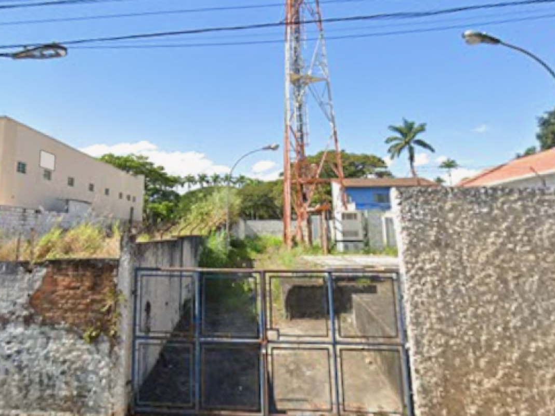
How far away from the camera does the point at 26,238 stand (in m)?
4.66

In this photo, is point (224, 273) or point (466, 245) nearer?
point (466, 245)

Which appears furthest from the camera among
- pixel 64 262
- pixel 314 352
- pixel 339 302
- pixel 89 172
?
pixel 89 172

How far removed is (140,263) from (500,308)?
161 inches

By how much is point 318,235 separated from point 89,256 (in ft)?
62.4

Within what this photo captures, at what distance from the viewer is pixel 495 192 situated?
3131 millimetres

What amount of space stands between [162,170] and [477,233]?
41175 millimetres

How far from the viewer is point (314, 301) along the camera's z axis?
7.67 m

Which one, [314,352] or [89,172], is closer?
[314,352]

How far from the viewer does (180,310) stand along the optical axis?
7.51 metres

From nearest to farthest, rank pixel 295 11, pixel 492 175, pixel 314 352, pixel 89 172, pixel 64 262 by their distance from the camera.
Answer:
pixel 64 262 → pixel 314 352 → pixel 295 11 → pixel 492 175 → pixel 89 172

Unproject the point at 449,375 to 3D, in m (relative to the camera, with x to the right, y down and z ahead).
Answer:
(1.64, 1.60, 2.99)

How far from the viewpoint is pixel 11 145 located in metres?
16.3

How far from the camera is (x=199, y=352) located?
366 cm

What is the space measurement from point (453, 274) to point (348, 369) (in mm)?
2625

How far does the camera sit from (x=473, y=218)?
313 centimetres

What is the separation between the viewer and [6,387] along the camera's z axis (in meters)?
3.56

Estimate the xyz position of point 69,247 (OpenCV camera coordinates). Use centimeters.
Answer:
(-269, 51, 427)

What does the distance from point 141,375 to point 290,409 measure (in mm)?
1958

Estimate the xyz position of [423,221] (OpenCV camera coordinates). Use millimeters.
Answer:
(1480, 140, 3176)

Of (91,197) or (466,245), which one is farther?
(91,197)

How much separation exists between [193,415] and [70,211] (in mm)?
21154

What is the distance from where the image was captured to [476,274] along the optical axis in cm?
305
